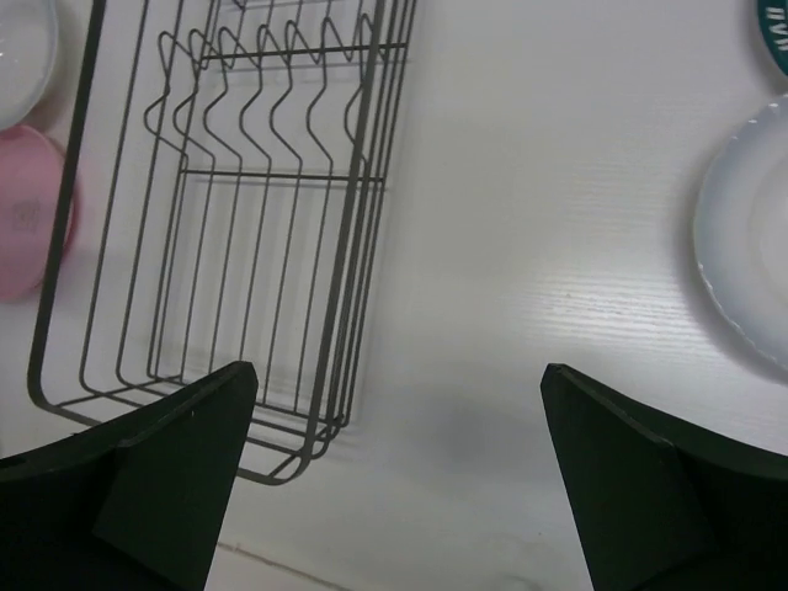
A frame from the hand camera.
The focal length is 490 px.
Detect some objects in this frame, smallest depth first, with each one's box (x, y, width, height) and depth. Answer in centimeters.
1. white plate: [693, 96, 95, 273], 30.2 cm
2. black wire dish rack: [28, 0, 388, 485], 45.1 cm
3. pink plate: [0, 126, 63, 176], 54.8 cm

